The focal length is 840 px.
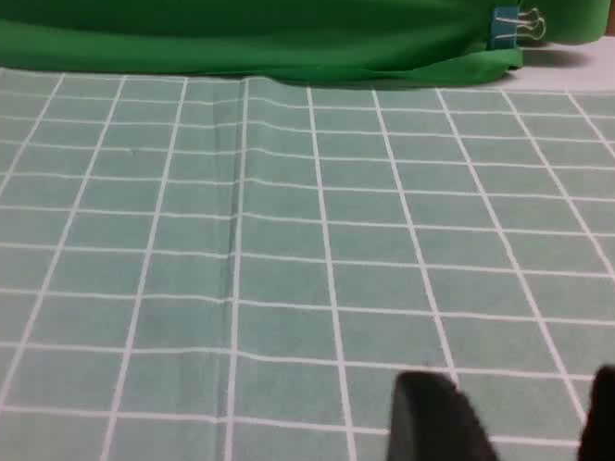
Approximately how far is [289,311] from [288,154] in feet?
0.494

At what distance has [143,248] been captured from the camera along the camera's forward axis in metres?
0.420

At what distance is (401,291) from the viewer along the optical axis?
16.20 inches

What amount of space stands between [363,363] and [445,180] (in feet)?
0.564

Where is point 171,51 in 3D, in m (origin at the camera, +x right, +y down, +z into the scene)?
(-0.098, -0.130, 0.601)

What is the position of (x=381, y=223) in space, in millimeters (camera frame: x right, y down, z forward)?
(39, -4, 459)

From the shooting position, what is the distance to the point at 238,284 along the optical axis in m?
0.404

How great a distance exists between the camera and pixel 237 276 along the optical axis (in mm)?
409

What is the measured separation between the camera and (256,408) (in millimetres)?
338

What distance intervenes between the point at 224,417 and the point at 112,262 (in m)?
0.115

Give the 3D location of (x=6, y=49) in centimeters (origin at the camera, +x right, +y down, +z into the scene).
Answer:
(-21.7, -13.1, 58.7)

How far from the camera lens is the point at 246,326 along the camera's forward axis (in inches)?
14.93

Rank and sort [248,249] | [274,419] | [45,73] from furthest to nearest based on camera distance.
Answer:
[45,73] → [248,249] → [274,419]

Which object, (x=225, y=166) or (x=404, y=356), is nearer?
(x=404, y=356)

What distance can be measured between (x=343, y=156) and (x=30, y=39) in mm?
252

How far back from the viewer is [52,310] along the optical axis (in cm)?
37.4

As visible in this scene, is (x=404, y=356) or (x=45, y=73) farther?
(x=45, y=73)

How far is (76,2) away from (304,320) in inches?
13.06

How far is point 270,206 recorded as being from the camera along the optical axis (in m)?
0.464

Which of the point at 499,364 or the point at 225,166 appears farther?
the point at 225,166

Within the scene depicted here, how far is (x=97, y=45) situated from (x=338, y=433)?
0.378 meters

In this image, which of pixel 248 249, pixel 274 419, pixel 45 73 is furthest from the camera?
pixel 45 73

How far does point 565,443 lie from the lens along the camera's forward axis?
340 millimetres
